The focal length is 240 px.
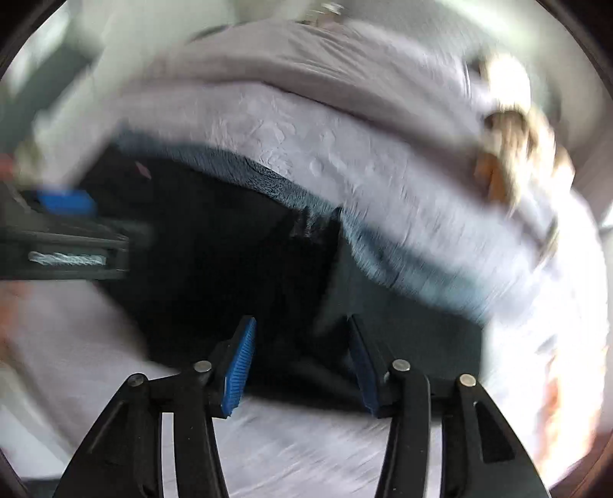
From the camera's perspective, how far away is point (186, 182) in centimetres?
23.9

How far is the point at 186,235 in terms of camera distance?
0.216 metres

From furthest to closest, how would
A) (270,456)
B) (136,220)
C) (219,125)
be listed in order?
(219,125)
(136,220)
(270,456)

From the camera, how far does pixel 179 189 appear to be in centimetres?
23.4

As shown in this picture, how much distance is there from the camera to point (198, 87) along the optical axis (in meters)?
0.318

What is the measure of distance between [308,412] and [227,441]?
0.081 m

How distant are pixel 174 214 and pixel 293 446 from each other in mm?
260

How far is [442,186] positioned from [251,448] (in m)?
0.410

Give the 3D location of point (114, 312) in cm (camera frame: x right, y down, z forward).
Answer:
(-18.7, 5.2, 17.2)

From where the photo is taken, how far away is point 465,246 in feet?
0.899

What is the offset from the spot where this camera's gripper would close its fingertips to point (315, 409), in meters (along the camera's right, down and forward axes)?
(0.009, 0.096, 0.050)

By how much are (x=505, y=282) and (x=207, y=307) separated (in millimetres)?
405

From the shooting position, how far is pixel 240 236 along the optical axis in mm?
222

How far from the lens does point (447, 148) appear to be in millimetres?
301

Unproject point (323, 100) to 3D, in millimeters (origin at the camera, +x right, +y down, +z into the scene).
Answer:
(30, -250, 306)

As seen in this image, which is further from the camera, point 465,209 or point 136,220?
point 465,209

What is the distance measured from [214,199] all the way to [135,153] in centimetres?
17.0

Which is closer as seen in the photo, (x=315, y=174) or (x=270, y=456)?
(x=270, y=456)

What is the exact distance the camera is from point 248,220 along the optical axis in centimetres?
23.1

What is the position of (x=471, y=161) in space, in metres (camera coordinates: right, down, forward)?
(0.283, -0.167, 0.300)

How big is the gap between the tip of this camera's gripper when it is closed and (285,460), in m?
0.151

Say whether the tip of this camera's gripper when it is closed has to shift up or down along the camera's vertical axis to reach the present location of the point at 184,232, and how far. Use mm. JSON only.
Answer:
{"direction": "up", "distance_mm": 64}

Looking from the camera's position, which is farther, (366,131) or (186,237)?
(366,131)

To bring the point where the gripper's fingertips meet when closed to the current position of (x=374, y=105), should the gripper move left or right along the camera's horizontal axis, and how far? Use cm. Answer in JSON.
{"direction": "right", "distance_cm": 10.7}

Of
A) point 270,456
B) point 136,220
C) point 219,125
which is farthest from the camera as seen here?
point 219,125

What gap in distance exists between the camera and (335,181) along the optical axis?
27.6cm

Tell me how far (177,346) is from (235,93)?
0.389 metres
